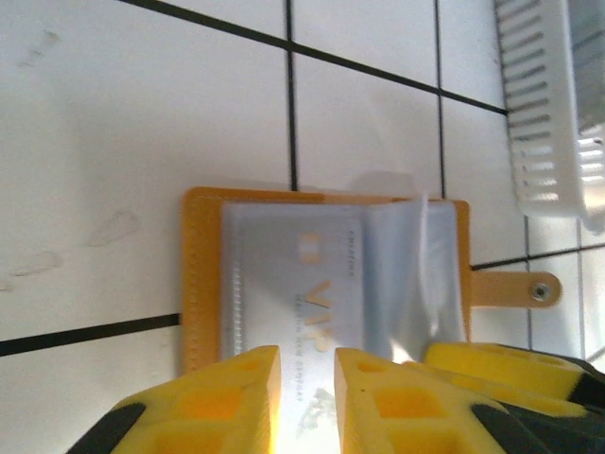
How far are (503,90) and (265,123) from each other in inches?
7.46

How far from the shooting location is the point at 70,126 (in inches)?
4.08

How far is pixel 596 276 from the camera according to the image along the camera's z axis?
346 mm

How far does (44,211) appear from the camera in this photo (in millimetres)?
100

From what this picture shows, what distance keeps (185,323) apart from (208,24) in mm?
101

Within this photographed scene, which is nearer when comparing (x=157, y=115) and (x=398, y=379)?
(x=398, y=379)

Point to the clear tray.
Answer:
[548, 113]

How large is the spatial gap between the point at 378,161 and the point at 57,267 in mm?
134

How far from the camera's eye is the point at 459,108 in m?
0.22

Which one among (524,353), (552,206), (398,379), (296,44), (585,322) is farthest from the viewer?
(585,322)

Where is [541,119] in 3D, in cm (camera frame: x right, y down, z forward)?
(14.7, -6.7, 22.6)

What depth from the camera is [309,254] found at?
140mm

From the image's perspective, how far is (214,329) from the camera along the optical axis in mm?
121

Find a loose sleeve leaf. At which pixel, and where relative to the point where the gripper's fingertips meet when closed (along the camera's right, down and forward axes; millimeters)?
(421, 255), offset (56, -21, 85)

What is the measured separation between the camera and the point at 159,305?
11.7 cm

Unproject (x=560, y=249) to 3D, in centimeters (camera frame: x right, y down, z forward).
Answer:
(20.8, 1.6, 29.7)

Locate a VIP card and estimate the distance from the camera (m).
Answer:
(293, 283), 0.136 m

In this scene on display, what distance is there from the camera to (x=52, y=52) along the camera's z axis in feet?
0.33

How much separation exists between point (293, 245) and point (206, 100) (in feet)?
0.19

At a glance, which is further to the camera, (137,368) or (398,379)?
(137,368)
